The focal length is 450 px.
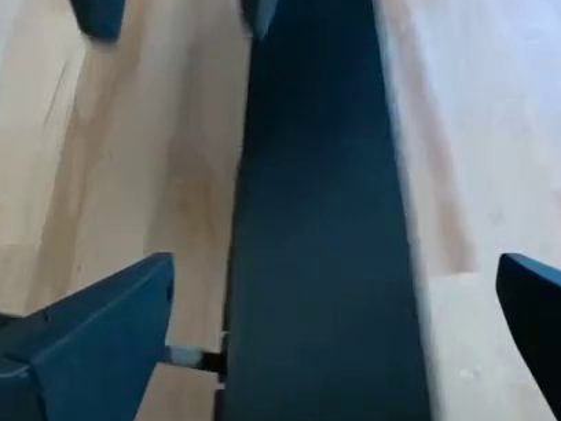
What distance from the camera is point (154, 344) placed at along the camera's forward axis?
0.316ft

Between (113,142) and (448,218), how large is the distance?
0.158 m

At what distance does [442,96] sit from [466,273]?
0.092 metres

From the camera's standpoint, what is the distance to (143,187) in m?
0.201

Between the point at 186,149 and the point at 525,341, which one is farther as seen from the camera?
the point at 186,149

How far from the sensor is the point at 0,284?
18.4 centimetres

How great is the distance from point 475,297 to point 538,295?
87 millimetres

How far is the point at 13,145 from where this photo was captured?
0.217 meters

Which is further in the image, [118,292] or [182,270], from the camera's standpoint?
[182,270]

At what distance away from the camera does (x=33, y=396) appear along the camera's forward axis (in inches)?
2.31

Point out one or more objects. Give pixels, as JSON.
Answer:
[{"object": "bar", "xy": [325, 224]}]

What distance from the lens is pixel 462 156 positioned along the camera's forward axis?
200 millimetres

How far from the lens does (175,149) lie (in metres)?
0.211

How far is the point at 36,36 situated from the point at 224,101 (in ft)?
0.400

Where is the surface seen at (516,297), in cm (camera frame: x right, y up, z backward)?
(5.2, -1.9, -9.5)

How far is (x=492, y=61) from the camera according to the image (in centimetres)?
22.6

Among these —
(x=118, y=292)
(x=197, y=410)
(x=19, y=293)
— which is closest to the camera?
(x=118, y=292)

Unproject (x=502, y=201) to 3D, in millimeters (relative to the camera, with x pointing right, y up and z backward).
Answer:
(96, 4, -189)
